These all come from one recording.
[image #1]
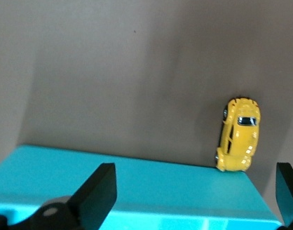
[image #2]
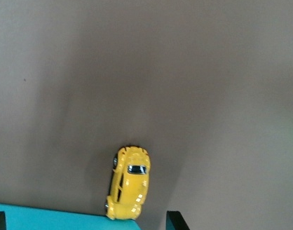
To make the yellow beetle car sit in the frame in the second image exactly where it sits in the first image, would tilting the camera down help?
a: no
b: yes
b: yes
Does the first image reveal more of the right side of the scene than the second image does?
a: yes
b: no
b: no
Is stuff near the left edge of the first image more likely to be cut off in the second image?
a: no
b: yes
b: yes
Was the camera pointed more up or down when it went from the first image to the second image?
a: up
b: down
a: up
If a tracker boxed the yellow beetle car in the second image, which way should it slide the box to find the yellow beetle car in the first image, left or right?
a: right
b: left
a: right
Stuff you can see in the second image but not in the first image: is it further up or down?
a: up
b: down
a: up
